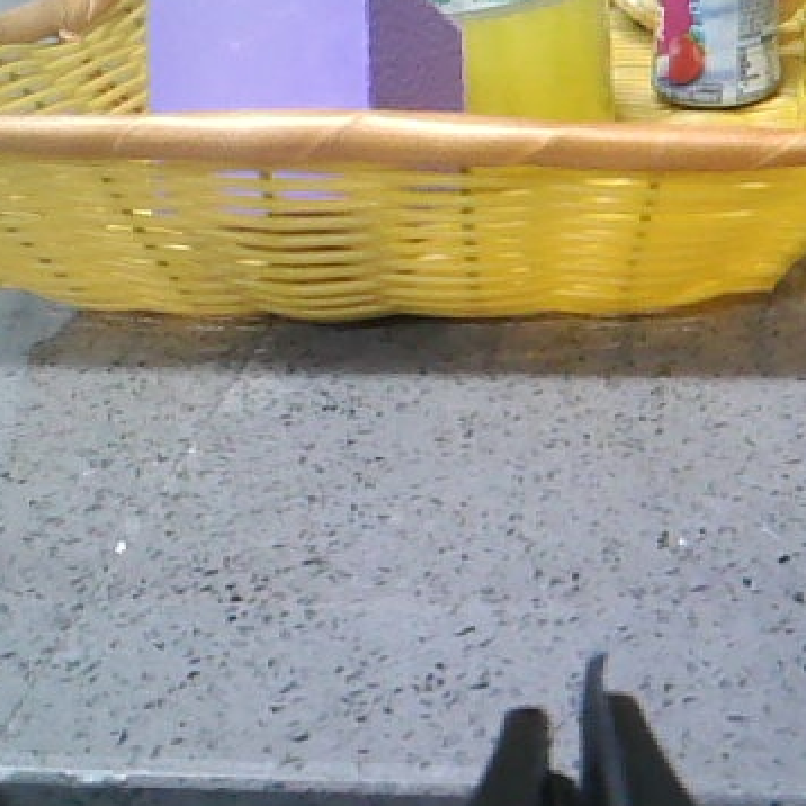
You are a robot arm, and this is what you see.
If an outpainting tool extended the scene outward past the tape at (534, 39), away from the can at (719, 34), which border would grow, left or right? -> left
If you had to point to where the can at (719, 34) isn't, would you point right or left of centre? -> left
Would the tape at (534, 39) sit on the left once the photo is rotated through 180 degrees? -> yes
